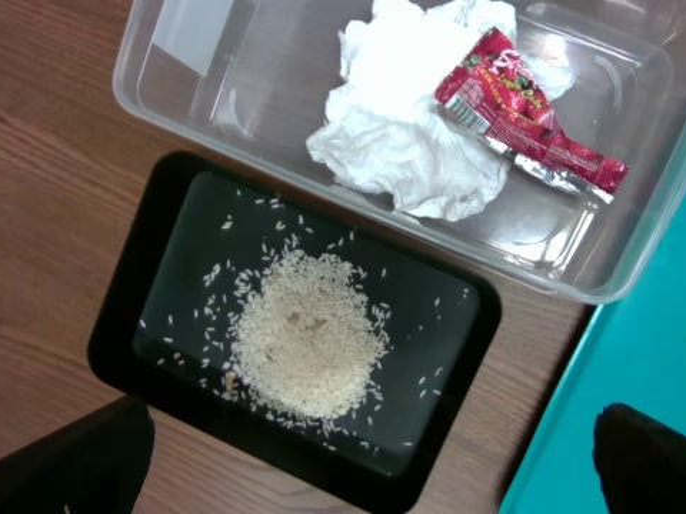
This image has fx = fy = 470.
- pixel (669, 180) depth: 9.1 in
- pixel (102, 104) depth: 15.8 in
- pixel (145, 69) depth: 11.6 in
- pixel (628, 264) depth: 9.3 in
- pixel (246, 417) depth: 15.2 in
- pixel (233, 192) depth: 14.9 in
